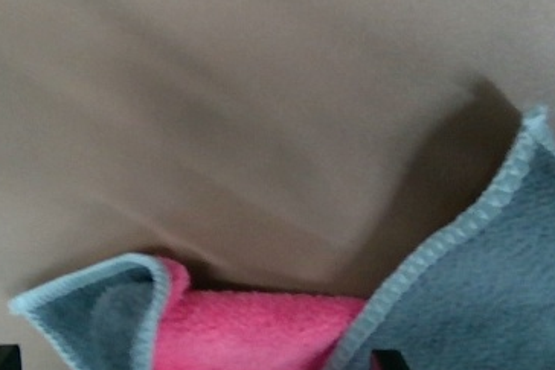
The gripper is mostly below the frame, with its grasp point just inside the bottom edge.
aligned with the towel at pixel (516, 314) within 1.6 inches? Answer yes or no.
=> no
